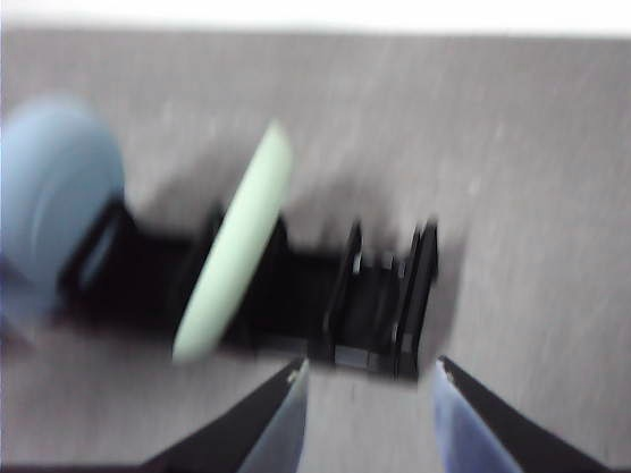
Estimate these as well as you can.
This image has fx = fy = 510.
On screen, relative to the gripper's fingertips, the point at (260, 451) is lower.
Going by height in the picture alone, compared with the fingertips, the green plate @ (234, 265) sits higher.
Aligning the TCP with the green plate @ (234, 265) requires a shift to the left.
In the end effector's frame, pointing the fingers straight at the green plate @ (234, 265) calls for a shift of 8.6 centimeters left and 4.1 centimeters down.
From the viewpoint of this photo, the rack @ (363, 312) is 45.8 centimeters away.
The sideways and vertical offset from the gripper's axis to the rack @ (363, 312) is 0.7 centimeters left and 12.9 centimeters down.
